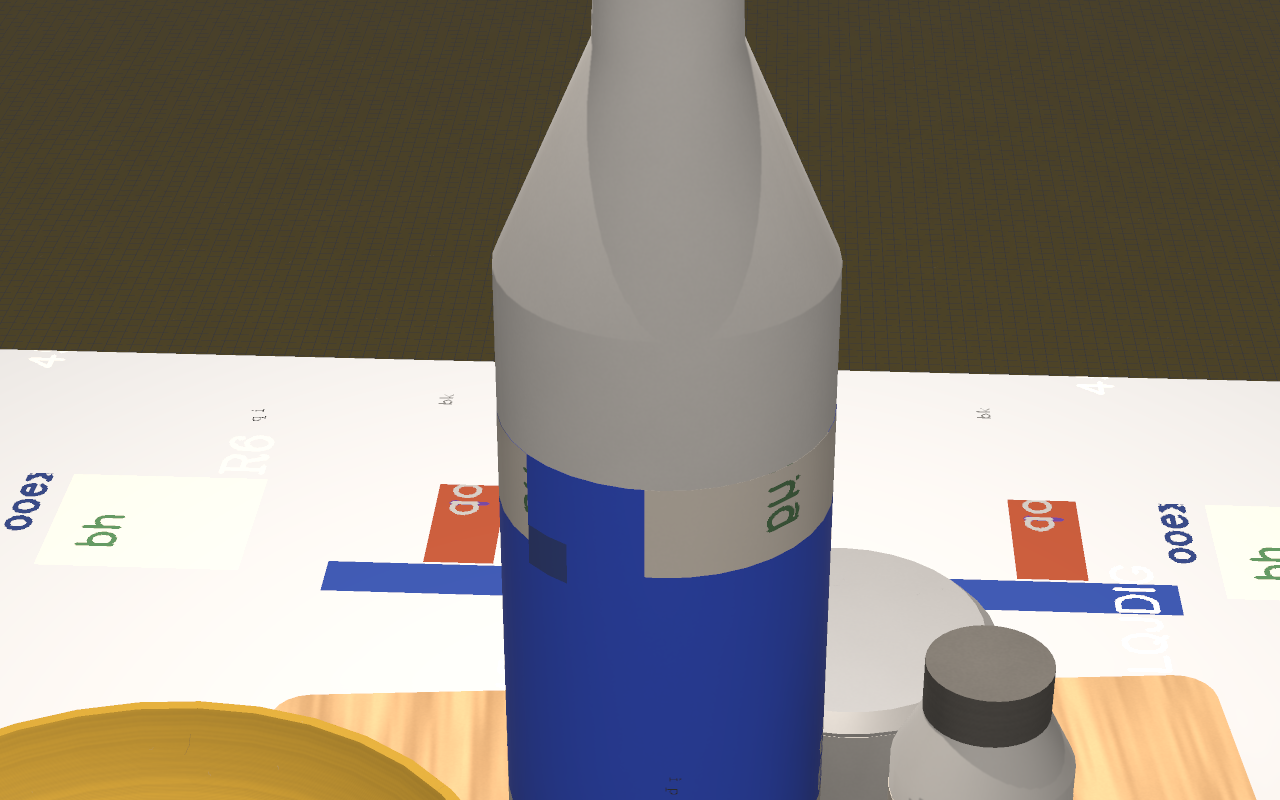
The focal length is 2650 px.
Question: Say the depth of the spot at column 566, row 527. (Unit: cm) Number only.
Answer: 57.2

Question: Say the depth of the spot at column 321, row 140. (Unit: cm) Number only.
Answer: 305.1

Question: How far off is the spot at column 818, row 400 from whoever took this picture? (Unit: cm) Number only.
Answer: 57.0

